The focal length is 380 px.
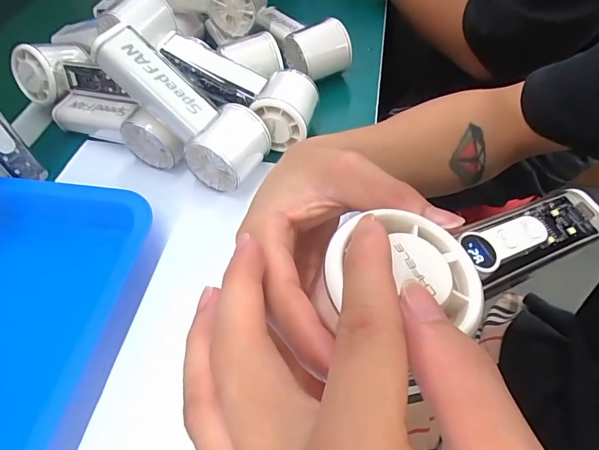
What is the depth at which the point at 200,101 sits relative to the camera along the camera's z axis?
1.056ft

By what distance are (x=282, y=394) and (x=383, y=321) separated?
3.3cm

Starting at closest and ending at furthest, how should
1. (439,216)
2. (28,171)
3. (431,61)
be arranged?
(439,216) → (28,171) → (431,61)

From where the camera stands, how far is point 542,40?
1.365 feet

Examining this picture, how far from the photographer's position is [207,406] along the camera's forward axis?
112mm

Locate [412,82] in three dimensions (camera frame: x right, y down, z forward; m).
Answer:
(0.197, -0.248, 0.671)

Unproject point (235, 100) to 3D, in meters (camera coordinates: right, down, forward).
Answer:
(-0.059, -0.115, 0.356)

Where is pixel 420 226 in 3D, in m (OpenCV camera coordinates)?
(0.047, 0.001, 0.148)

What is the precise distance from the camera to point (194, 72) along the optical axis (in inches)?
13.81

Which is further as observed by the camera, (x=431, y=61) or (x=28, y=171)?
(x=431, y=61)

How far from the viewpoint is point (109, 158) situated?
38.1cm

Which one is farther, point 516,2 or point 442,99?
point 516,2

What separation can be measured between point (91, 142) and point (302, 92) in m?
0.221

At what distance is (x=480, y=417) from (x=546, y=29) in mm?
452

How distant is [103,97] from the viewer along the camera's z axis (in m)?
0.381

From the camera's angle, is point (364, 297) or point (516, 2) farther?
point (516, 2)

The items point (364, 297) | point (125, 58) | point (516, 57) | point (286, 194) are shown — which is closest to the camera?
point (364, 297)

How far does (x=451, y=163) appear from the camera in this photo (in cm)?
29.3

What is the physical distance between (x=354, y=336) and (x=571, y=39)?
48.3cm

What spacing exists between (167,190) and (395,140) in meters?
0.213

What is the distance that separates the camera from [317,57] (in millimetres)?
415

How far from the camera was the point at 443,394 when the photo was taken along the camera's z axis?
0.097m

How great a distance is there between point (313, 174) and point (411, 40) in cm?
55.0
